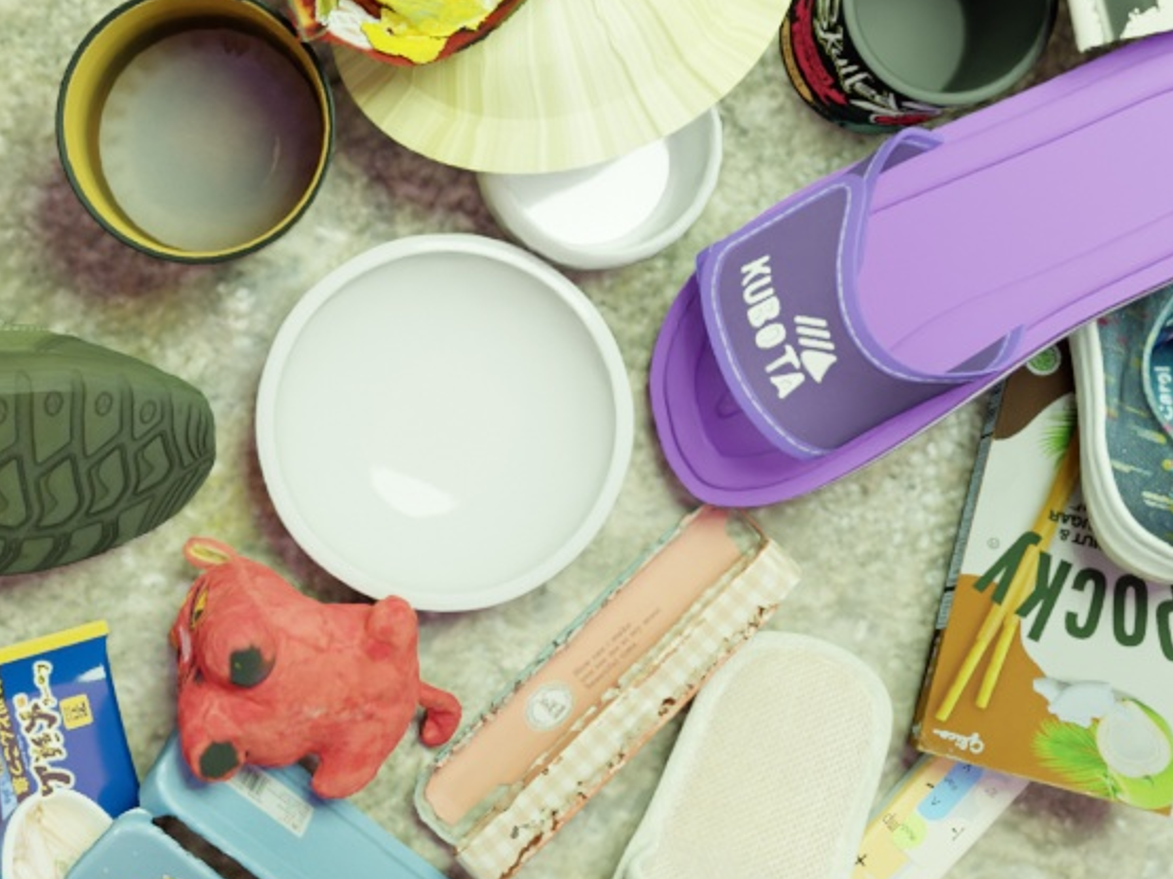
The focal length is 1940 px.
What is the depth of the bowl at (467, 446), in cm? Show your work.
Opposite edges: (253, 423), (634, 423)
True size ≈ 15.4 cm
Size in the image = 634 - 253 = 381 px
Depth = focal length × true size / size in the image = 1940 × 15.4 / 381 = 78.4 cm
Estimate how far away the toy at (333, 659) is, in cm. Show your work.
Opposite edges: (176, 703), (459, 703)
True size ≈ 11.4 cm
Size in the image = 459 - 176 = 283 px
Depth = focal length × true size / size in the image = 1940 × 11.4 / 283 = 78.1 cm
